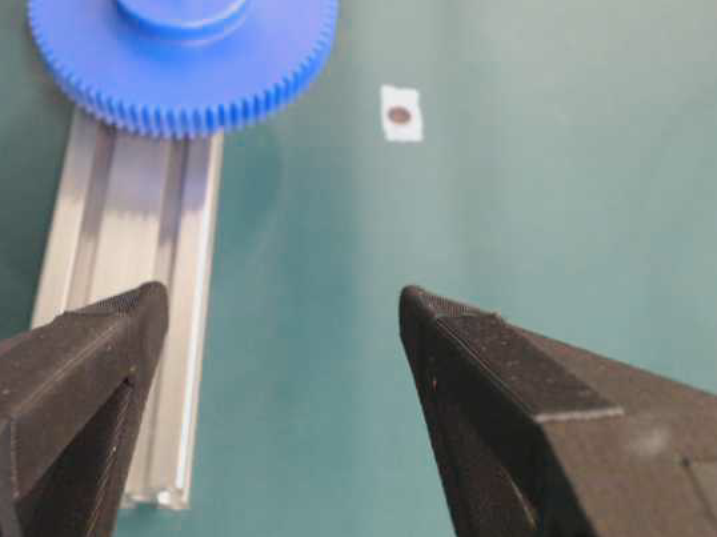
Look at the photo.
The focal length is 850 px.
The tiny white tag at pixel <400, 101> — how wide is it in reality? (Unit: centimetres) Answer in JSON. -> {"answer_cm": 1.9}
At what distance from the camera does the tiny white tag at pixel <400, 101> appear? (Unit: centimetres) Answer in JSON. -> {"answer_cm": 40.6}
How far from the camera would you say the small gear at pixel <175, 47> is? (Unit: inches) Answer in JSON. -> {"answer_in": 12.9}
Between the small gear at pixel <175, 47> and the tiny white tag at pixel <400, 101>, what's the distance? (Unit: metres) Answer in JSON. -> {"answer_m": 0.123}
